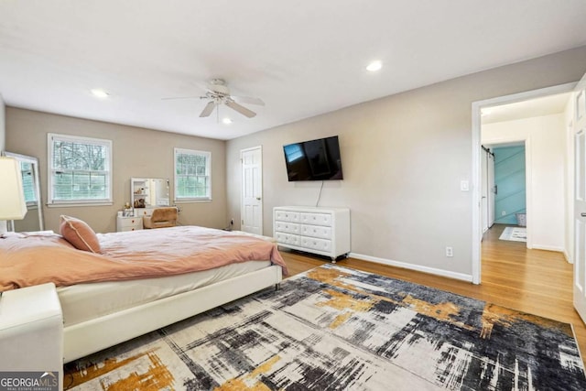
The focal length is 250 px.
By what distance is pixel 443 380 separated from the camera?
1513 mm

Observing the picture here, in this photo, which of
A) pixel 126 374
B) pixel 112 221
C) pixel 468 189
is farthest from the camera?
pixel 112 221

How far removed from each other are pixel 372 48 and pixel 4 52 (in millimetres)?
3533

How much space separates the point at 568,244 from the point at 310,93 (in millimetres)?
4575

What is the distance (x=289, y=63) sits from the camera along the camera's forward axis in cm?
276

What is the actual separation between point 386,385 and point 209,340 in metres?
1.27

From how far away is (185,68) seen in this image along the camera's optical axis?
110 inches

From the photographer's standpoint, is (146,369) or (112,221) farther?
(112,221)

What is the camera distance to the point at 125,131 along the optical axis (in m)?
5.13

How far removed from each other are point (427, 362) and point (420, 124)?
2.85 meters

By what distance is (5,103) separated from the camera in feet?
12.6

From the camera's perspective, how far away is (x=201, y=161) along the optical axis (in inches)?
254

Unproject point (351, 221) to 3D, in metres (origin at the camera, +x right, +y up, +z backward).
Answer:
(0.97, -0.43, -4.27)

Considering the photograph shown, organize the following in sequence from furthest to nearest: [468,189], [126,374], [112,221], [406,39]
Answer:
1. [112,221]
2. [468,189]
3. [406,39]
4. [126,374]

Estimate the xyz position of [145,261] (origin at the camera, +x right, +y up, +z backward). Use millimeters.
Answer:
(-1143, -509, -1969)

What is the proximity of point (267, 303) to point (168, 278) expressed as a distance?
101 centimetres

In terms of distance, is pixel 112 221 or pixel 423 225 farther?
pixel 112 221

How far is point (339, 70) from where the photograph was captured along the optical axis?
9.57 feet

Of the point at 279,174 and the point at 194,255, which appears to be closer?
the point at 194,255

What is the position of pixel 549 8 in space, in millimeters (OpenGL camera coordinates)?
(1956, 1423, -1940)

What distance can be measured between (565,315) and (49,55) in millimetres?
5392

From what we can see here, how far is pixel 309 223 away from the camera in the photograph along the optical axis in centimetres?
427

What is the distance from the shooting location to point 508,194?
7734 millimetres
